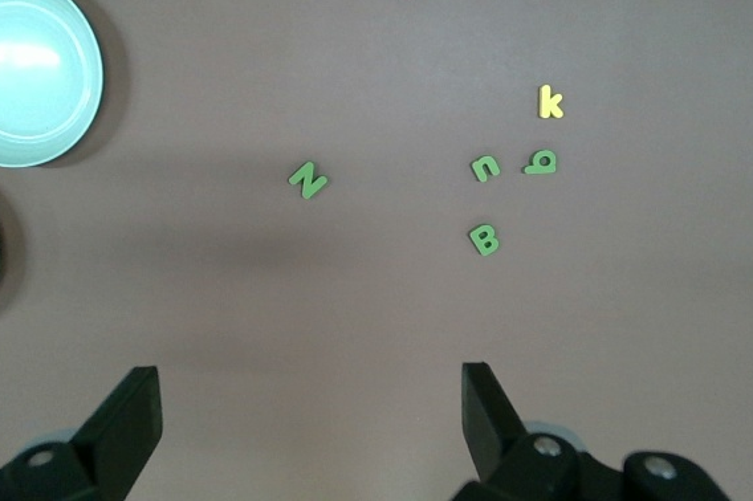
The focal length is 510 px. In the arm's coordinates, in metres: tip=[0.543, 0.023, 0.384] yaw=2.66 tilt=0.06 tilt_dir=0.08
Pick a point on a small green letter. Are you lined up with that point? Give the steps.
Small green letter: at (483, 236)
Going straight down, the gripper lands at: (349, 188)
Offset right in the image ≈ 0.143 m
Offset up in the image ≈ -0.053 m
Image right, in the arm's axes = (cos(yaw), sin(yaw)) = (cos(2.66), sin(2.66)) = (-0.886, 0.463)
Image up, in the arm's axes = (-sin(yaw), cos(yaw)) = (-0.463, -0.886)
Move = offset right × image right + offset up × image up = 0.143 × (-0.886, 0.463) + (-0.053) × (-0.463, -0.886) = (-0.102, 0.113) m
Goal = tip + move = (0.543, 0.023) + (-0.102, 0.113) = (0.441, 0.136) m
Distance to move = √((-0.102)² + 0.113²) = 0.152 m
Lined up (within 0.02 m)? 0.152 ≥ 0.02, so no
